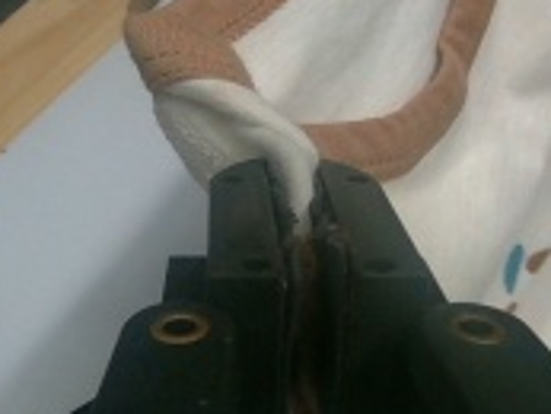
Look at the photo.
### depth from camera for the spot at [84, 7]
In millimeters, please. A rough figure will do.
446

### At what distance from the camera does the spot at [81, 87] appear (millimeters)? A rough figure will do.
374

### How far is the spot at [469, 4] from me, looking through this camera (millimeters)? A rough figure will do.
164

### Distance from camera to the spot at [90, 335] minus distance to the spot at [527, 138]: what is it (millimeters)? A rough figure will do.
113

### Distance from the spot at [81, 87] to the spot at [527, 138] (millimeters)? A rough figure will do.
265

